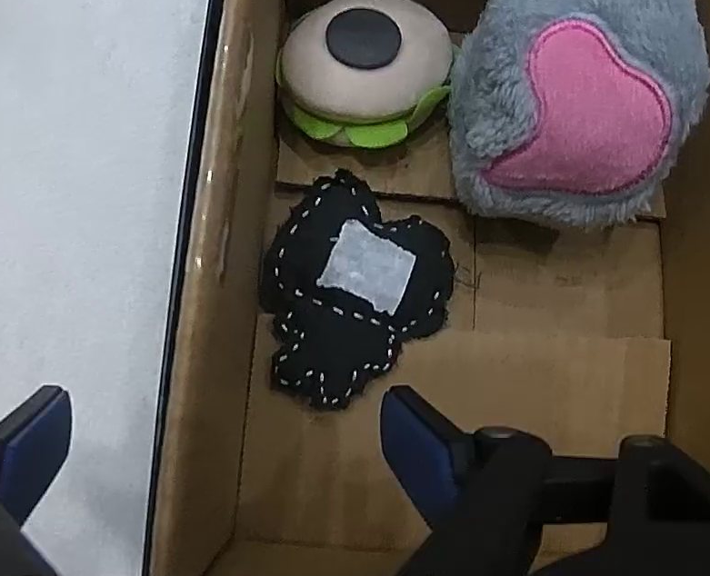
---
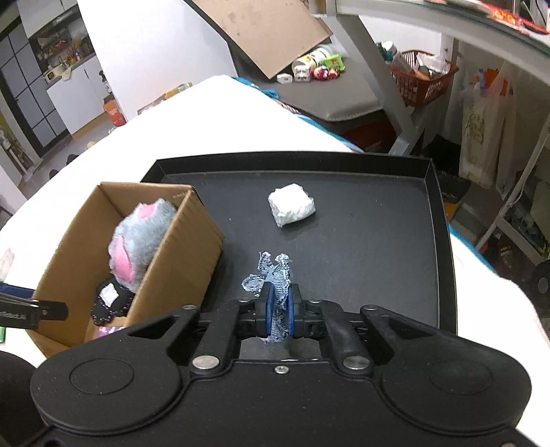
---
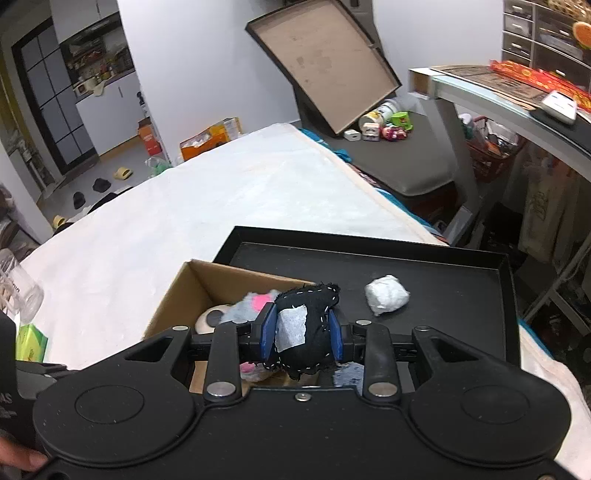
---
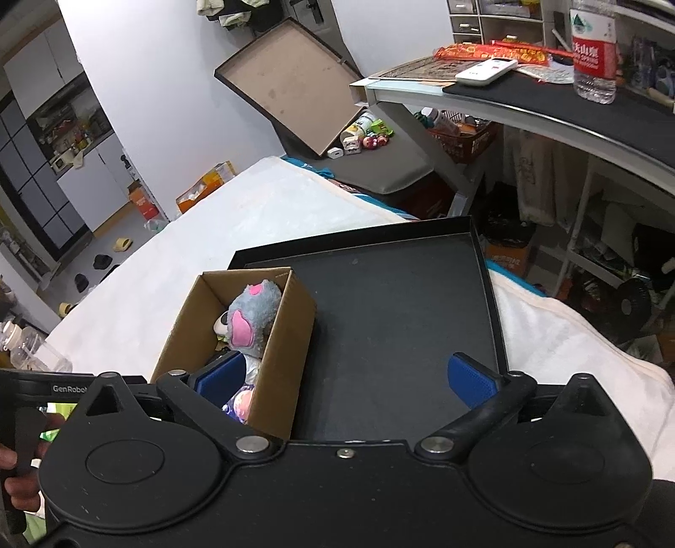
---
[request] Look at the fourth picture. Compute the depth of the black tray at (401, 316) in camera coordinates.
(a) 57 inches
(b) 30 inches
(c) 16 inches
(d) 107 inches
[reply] c
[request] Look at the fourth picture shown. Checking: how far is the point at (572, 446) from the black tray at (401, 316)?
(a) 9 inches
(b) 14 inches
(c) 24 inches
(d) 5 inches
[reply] b
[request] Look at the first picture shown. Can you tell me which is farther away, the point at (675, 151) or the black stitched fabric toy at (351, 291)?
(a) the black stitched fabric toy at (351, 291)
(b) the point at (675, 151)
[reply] a
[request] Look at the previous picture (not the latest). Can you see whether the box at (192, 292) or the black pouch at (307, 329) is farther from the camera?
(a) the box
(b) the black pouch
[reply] a
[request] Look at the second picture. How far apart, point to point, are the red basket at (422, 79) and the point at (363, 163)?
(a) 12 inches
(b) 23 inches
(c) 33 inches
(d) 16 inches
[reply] a
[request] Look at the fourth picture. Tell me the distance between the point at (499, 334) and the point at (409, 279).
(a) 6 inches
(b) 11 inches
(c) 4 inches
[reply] a
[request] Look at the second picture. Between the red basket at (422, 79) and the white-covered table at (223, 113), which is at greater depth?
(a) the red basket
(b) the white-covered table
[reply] b
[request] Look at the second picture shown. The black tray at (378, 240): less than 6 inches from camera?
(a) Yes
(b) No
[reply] b
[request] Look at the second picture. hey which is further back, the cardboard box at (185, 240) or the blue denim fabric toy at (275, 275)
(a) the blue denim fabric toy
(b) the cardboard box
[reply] b
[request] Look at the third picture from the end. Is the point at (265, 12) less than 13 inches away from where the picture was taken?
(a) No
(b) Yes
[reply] a
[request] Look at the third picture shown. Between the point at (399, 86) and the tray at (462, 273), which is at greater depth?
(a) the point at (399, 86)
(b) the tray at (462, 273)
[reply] a
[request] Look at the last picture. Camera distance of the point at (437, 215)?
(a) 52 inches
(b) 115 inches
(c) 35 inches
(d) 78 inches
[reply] c
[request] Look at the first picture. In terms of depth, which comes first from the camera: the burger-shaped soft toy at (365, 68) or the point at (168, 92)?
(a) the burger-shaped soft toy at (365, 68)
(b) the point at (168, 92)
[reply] a
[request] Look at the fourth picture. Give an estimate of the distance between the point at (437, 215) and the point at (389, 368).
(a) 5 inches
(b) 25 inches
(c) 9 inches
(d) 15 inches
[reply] b
